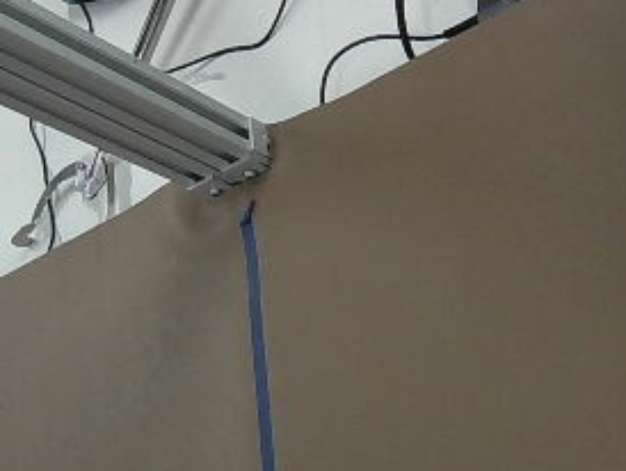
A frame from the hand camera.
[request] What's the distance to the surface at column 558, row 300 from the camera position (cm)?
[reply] 55.3
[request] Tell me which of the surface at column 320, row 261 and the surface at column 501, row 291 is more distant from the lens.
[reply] surface at column 320, row 261
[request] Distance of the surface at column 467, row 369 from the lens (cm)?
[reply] 57.7
